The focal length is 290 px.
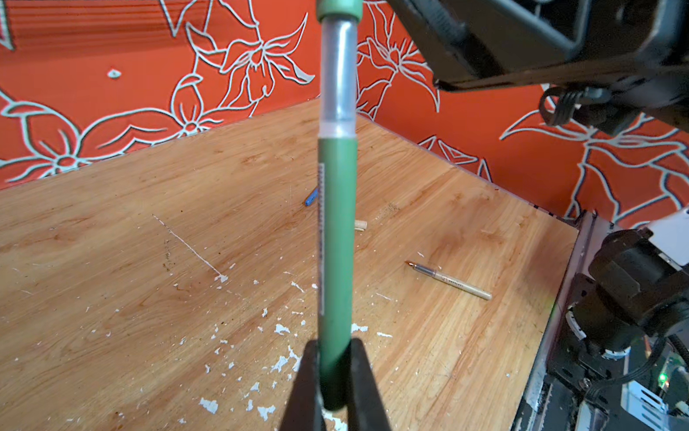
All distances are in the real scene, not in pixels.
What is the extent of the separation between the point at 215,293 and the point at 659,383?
1.840 feet

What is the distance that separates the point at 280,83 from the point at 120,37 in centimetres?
38.0

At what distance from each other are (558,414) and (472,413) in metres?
0.102

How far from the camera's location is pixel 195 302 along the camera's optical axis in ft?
1.221

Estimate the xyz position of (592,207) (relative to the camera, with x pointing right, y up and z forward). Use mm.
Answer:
(517, 19, 634)

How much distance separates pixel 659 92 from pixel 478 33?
4.58 inches

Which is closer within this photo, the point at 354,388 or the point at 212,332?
the point at 354,388

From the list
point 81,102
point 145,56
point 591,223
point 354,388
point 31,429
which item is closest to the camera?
point 354,388

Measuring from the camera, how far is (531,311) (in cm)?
43.6

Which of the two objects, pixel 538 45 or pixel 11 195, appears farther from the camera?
pixel 11 195

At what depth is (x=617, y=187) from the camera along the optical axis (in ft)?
1.941

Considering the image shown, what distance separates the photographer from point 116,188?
1.606 feet

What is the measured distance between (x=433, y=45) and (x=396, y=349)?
1.105 ft

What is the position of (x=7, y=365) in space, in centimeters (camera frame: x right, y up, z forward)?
(-34.1, -14.0, 29.8)

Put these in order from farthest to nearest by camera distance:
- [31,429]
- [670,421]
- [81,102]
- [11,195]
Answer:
[81,102] > [11,195] > [670,421] > [31,429]

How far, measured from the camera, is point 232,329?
0.357 meters

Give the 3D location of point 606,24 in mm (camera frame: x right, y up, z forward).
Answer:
(75, 51, 82)

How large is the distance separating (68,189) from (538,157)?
0.912 m

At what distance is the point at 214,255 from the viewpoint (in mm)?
425

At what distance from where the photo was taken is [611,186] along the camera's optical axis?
0.595 metres

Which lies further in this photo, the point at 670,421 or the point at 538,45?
the point at 670,421

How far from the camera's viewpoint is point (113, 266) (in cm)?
38.9

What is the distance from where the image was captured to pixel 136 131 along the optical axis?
1.901ft
